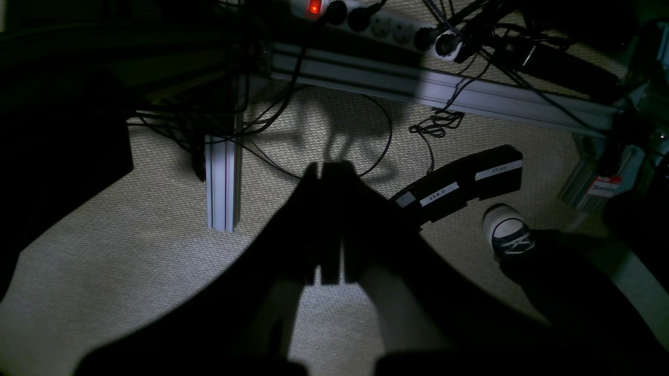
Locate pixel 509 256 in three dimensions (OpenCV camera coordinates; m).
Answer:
(0.408, 0.158, 0.669)

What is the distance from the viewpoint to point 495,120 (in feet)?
1.96

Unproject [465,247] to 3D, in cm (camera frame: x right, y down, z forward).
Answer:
(33.0, 14.9, 72.4)

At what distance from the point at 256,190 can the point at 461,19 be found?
20.57 inches

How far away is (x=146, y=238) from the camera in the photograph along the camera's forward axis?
2.323 feet

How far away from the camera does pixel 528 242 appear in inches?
25.43

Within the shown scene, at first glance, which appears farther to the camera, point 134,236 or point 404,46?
point 134,236

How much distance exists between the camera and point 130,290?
0.78 metres

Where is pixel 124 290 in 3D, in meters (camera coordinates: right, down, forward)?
(-0.577, 0.280, 0.778)

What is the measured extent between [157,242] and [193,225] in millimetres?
109

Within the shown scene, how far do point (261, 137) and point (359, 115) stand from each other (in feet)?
0.69

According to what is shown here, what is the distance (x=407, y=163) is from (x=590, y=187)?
1.351 feet

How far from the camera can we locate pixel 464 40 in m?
0.48

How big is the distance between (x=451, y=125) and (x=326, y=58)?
0.29 metres

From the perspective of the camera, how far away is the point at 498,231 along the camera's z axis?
64.0 cm

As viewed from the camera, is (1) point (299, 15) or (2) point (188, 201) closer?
(1) point (299, 15)

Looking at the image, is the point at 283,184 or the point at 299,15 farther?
the point at 283,184

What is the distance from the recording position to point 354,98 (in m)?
0.58

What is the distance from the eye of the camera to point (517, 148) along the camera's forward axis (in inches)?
24.41

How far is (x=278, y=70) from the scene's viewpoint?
506 mm

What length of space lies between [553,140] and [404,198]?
0.34 meters
